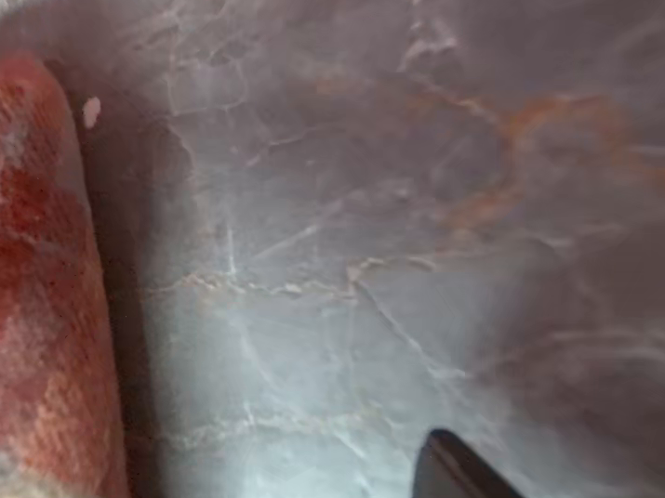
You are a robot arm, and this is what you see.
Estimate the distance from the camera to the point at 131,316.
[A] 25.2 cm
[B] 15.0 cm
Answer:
[B]
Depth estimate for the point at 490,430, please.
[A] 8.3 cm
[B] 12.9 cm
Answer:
[B]
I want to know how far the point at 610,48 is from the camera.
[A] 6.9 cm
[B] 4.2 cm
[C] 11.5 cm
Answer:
[C]
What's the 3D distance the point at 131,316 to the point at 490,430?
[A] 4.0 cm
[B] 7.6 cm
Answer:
[B]
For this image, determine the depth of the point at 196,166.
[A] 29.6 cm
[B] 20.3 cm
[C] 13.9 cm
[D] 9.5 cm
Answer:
[C]
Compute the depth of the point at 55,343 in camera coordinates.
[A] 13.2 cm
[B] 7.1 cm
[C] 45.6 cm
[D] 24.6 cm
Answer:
[A]
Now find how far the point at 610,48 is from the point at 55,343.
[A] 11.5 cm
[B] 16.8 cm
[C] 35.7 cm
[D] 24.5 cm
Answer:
[A]
